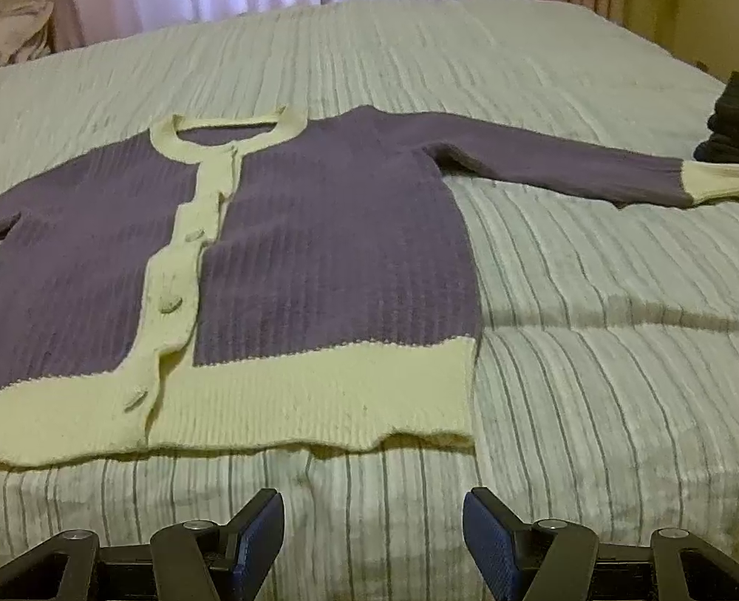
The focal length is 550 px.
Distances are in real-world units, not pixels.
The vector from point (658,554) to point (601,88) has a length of 0.824 meters.
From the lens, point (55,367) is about 0.317 meters away.
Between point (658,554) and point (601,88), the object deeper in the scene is point (601,88).
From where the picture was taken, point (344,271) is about 0.386 meters away.
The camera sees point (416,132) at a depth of 0.576 meters.
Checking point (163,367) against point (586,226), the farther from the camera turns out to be point (586,226).
